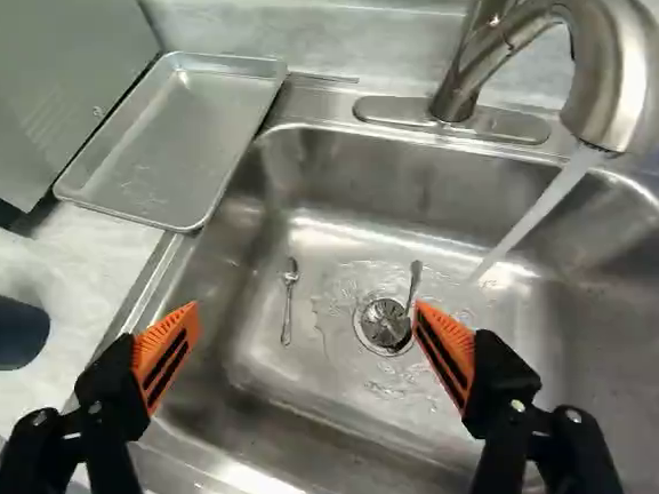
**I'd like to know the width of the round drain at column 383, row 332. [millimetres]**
94 mm

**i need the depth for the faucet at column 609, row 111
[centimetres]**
13.9 cm

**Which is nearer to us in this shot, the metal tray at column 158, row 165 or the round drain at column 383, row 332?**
The metal tray

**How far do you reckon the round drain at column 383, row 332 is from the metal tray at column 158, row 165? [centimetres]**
45.1 cm

